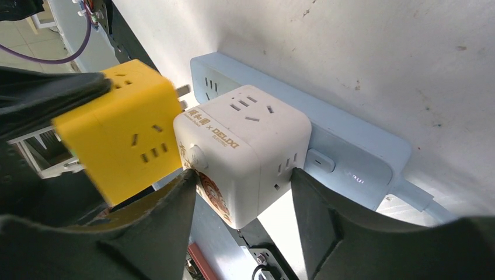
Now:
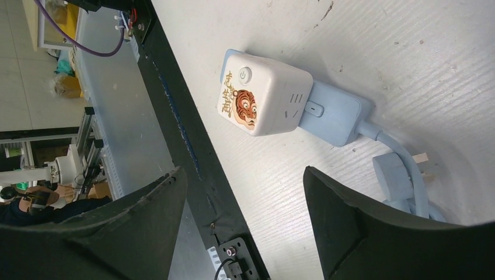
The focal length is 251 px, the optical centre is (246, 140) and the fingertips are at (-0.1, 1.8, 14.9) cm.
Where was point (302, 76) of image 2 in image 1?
[290, 131]
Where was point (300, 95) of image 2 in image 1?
[293, 156]
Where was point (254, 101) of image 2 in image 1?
[220, 194]
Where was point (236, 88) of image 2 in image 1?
[195, 168]
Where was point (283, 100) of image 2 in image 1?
[265, 181]
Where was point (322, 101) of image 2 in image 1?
[330, 152]
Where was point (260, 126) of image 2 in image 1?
[239, 221]
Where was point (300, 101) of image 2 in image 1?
[296, 159]
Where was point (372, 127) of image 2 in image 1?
[417, 192]
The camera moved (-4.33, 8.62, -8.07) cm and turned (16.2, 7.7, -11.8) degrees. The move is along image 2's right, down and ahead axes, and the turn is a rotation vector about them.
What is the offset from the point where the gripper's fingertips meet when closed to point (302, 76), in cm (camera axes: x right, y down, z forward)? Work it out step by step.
Same point in image 1: (290, 131)
Lens distortion: small
Corrected for the turn = (290, 131) rotated by (-16.2, -7.7, 11.8) degrees = (250, 208)
Parallax in y = 208 - 76 = 132 px
Pixels from centre = 208 - 140 = 68 px
Depth = (focal length × move down - pixels from centre × move ahead) / parallax = (251 × 8.62 - 68 × (-8.07)) / 132 = (2163.62 - (-548.76)) / 132 = 2712.38 / 132 = 20.5 cm
Right of the camera = (x - centre x) × depth / focal length = (302 - 246) × 20.5 / 251 = 4.6 cm
Down from the camera = (y - centre y) × depth / focal length = (76 - 140) × 20.5 / 251 = -5.2 cm
From the fingertips = (right, down, depth) - fingertips = (4.6, -5.2, 20.5) - (-0.1, 1.8, 14.9) = (4.7, -7.0, 5.6) cm
Between the fingers? no
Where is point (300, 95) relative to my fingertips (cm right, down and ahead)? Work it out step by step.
Same point in image 1: (293, 156)
Lens distortion: small
Corrected for the turn = (293, 156) rotated by (-16.2, -7.7, 11.8) degrees = (249, 236)
Parallax in y = 236 - 95 = 141 px
Pixels from centre = 236 - 140 = 96 px
Depth = (focal length × move down - pixels from centre × move ahead) / parallax = (251 × 8.62 - 96 × (-8.07)) / 141 = (2163.62 - (-774.72)) / 141 = 2938.34 / 141 = 20.8 cm
Right of the camera = (x - centre x) × depth / focal length = (300 - 246) × 20.8 / 251 = 4.5 cm
Down from the camera = (y - centre y) × depth / focal length = (95 - 140) × 20.8 / 251 = -3.7 cm
From the fingertips = (right, down, depth) - fingertips = (4.5, -3.7, 20.8) - (-0.1, 1.8, 14.9) = (4.6, -5.5, 5.9) cm
Between the fingers? no
